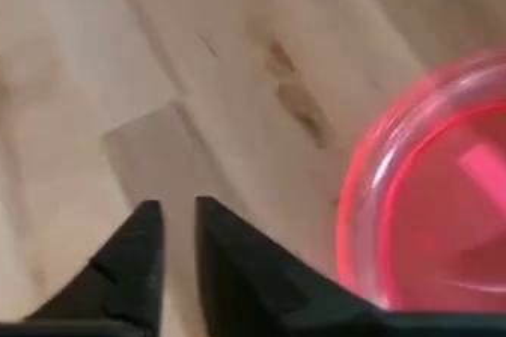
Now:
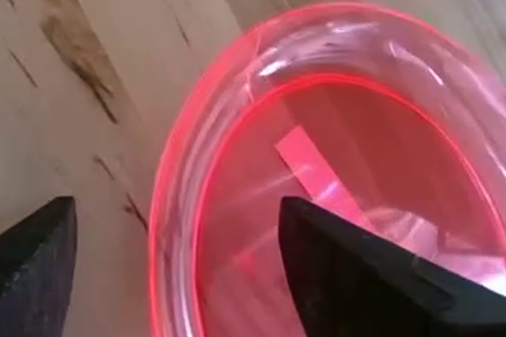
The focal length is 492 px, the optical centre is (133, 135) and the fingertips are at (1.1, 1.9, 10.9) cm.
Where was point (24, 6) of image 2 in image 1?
[264, 82]
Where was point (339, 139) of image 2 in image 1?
out of view
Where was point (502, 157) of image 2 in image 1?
out of view
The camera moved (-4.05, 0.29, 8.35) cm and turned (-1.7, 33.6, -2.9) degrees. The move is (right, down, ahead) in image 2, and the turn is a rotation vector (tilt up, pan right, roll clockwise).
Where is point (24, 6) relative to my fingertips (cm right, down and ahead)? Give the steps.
Same point in image 1: (264, 82)
Lens distortion: small
With the camera's turn undone = (264, 82) rotated by (1.7, -33.6, 2.9) degrees = (-30, 65)
Parallax in y = 65 − 6 = 59 px
Pixels from centre = 65 − 135 = -70 px
Depth = (focal length × move down − pixels from centre × move ahead) ÷ parallax = (492 × 0.29 − (-70) × 8.35) ÷ 59 = (142.68 − (-584.5)) ÷ 59 = 727.18 ÷ 59 = 12.3 cm
Right of the camera = (x − centre x) × depth ÷ focal length = (24 − 133) × 12.3 ÷ 492 = -2.7 cm
Down from the camera = (y − centre y) × depth ÷ focal length = (6 − 135) × 12.3 ÷ 492 = -3.2 cm
From the fingertips = (right, down, depth) − fingertips = (-2.7, -3.2, 12.3) − (1.1, 1.9, 10.9) = (-3.8, -5.1, 1.4) cm
Between the fingers? no
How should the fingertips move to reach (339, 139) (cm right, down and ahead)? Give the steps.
Same point in image 1: out of view, so can't triangulate
Estimated depth ≈ 14.6 cm
Right of the camera = (x − centre x) × depth ÷ focal length = (339 − 133) × 14.6 ÷ 492 = 6.1 cm
Down from the camera = (y − centre y) × depth ÷ focal length = (139 − 135) × 14.6 ÷ 492 = 0.1 cm
From the fingertips = (right, down, depth) − fingertips = (6.1, 0.1, 14.6) − (1.1, 1.9, 10.9) = (5.0, -1.8, 3.7) cm
Between the fingers? no
